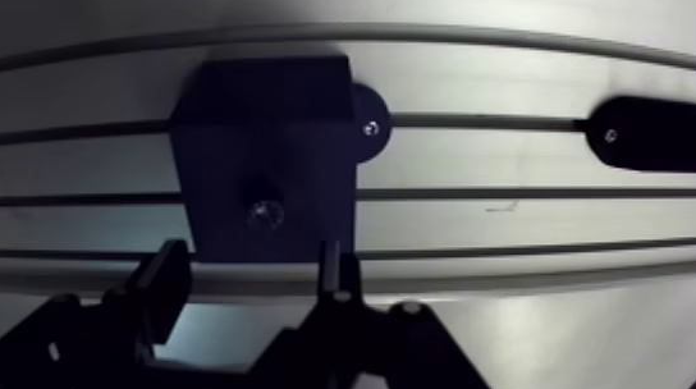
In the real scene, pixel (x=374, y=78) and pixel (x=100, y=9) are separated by 147 mm, point to point.
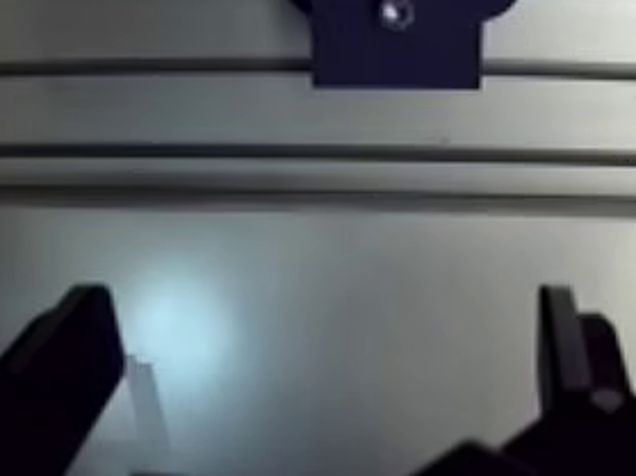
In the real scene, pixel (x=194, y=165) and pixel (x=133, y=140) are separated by 38 mm, point to point.
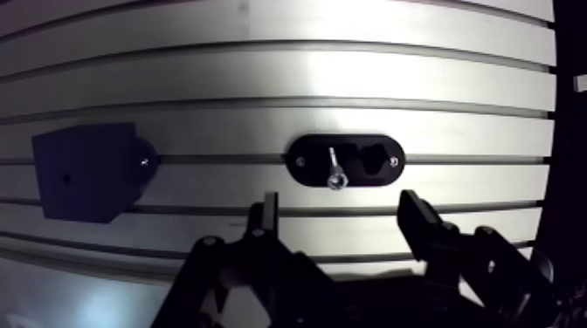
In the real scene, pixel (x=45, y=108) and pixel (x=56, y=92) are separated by 24 mm, point to point.
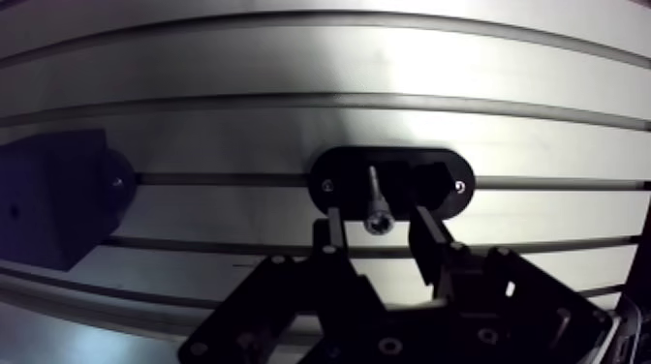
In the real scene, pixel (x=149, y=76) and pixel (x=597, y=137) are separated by 314 mm, point to point.
